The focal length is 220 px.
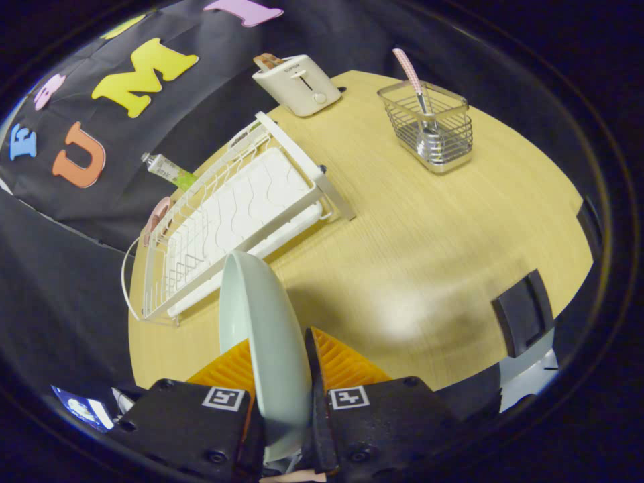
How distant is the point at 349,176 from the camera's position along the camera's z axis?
0.305 metres

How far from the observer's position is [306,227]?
10.41 inches

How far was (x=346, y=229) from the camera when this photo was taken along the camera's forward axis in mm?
259

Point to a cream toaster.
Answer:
(299, 84)

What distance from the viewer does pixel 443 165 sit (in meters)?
0.219

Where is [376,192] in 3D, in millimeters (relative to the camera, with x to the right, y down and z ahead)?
(72, -73, 271)

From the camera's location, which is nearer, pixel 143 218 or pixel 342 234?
pixel 342 234

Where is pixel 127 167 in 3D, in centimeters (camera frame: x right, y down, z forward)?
(-76.3, -36.2, 54.6)

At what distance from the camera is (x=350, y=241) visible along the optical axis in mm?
249

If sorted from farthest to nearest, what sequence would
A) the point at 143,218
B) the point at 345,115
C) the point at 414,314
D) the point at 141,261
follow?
1. the point at 143,218
2. the point at 141,261
3. the point at 345,115
4. the point at 414,314

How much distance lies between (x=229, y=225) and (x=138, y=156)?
0.667 metres

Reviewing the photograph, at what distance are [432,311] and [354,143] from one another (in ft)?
1.051

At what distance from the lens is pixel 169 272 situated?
0.393 m

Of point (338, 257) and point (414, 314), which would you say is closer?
point (414, 314)

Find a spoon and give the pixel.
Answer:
[415, 84]

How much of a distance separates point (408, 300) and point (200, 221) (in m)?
0.435

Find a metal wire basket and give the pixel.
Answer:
(432, 127)

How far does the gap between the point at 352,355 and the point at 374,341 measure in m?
0.090

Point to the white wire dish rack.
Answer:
[231,215]

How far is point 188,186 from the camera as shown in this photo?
0.516 m

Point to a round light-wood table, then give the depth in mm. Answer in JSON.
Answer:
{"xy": [424, 227], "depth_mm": 218}

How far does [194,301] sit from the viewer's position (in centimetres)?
30.0
